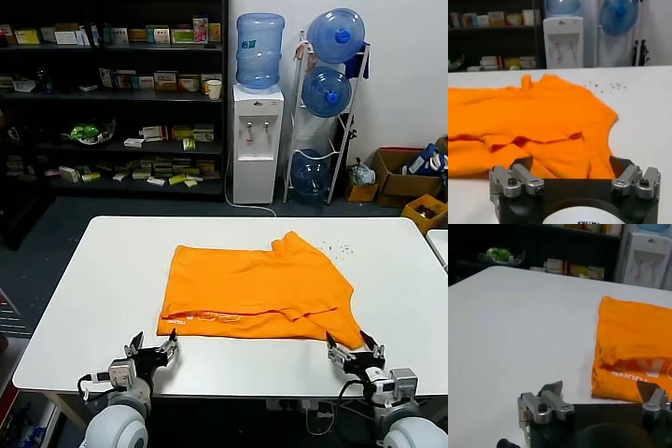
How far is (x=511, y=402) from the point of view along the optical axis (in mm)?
223

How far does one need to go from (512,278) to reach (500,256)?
1314 mm

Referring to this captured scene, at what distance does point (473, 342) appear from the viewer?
313 mm

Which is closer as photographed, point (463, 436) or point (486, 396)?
point (463, 436)

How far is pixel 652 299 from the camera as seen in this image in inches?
20.19

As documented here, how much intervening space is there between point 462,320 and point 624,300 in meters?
0.354

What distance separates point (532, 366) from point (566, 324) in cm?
12.6

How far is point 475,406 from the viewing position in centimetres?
21.9

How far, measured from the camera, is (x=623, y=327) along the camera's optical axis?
367 millimetres

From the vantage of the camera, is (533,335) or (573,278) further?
(573,278)

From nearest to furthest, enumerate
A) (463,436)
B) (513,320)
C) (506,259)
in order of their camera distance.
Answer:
(463,436), (513,320), (506,259)

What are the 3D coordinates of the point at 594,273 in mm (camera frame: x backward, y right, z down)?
(-1754, 306, -550)

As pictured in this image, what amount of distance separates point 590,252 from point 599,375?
1.739 meters

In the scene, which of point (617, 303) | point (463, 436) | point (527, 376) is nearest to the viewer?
point (463, 436)

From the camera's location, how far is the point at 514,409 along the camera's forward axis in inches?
8.49

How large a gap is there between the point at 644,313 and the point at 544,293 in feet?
0.773

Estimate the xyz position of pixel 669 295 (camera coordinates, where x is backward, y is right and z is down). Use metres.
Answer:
(-0.546, 0.320, -0.119)

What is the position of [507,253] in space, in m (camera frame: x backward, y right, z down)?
(-1.736, -0.417, -0.681)

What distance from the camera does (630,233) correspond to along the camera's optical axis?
1.393 m

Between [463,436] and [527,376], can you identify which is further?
[527,376]

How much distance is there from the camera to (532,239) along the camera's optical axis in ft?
6.029

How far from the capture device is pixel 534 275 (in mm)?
608

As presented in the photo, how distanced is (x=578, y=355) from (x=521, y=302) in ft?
0.666
